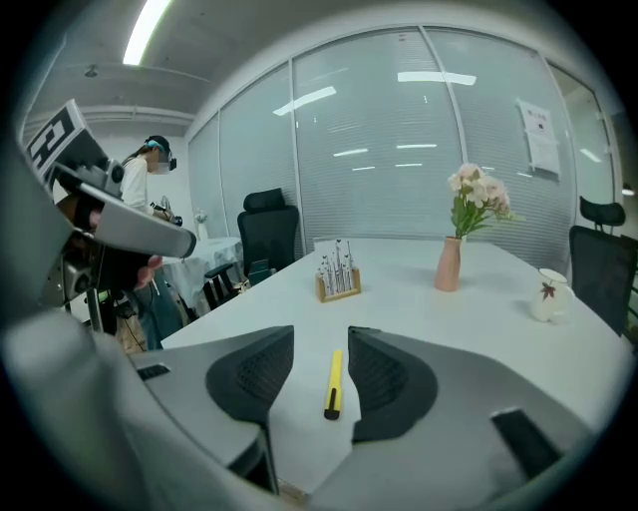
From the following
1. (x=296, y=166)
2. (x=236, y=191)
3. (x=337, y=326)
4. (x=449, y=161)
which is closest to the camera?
(x=337, y=326)

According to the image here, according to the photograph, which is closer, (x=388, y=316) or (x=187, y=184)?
(x=388, y=316)

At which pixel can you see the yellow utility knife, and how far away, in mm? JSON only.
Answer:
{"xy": [334, 384], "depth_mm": 152}

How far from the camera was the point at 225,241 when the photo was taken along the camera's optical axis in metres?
1.409

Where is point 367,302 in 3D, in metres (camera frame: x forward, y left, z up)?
(0.319, -0.106, -0.110)

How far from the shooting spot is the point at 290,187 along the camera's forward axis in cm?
114.5

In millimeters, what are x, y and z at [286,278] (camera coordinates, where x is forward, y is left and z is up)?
(477, 108, -82)

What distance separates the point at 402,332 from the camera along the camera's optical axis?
0.221 m

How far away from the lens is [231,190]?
1.499 meters

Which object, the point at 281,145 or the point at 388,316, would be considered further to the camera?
the point at 281,145

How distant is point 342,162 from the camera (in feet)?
2.991

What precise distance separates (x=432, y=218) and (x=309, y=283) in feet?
2.722

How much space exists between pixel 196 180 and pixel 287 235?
2.138 metres

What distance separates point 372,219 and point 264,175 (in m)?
1.017

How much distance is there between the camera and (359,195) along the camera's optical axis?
3.050 ft

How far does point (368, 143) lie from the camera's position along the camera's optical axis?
0.800 meters

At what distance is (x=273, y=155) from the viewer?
3.708 feet

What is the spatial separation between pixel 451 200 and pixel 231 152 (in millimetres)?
2043
